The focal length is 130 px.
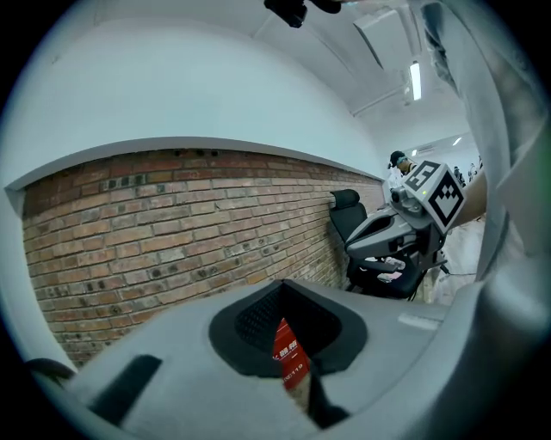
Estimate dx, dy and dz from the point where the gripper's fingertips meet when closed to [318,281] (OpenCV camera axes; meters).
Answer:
(0.327, 0.466, 0.864)

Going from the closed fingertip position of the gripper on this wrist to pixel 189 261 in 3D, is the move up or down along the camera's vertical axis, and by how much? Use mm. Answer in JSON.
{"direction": "down", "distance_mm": 142}

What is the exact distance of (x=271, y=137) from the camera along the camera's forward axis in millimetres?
674

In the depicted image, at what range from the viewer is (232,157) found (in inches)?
26.66

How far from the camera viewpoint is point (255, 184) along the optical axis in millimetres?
748

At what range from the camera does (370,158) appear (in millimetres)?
2136

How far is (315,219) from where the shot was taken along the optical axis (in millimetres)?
1035

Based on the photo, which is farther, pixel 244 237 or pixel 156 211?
pixel 244 237

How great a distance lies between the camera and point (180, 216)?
501 millimetres

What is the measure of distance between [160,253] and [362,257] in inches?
26.98

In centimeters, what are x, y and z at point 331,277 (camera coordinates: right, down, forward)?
(50.9, 55.0, 109.4)

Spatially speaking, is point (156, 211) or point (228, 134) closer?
point (156, 211)

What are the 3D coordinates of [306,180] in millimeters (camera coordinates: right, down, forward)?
(237, -315, 1026)

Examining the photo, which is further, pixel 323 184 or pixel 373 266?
pixel 323 184

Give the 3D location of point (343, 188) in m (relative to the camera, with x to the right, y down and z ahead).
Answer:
(0.801, -0.357, 1.436)

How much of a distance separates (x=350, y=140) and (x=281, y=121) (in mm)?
1367

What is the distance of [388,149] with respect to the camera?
262.5 centimetres

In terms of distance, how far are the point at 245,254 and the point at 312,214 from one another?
622mm

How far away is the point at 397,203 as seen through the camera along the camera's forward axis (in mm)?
172

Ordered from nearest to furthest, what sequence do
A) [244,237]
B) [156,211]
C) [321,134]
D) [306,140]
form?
[156,211]
[244,237]
[306,140]
[321,134]

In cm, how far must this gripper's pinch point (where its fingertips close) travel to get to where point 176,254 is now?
58.4

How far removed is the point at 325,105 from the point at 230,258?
192.9 cm

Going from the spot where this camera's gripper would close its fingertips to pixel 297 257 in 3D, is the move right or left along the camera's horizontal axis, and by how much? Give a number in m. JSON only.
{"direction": "right", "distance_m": 0.133}

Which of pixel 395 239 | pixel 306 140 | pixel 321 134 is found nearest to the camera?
pixel 395 239

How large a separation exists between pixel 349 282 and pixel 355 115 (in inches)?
121.05

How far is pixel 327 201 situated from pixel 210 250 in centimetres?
104.6

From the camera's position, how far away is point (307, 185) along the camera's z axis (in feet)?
3.380
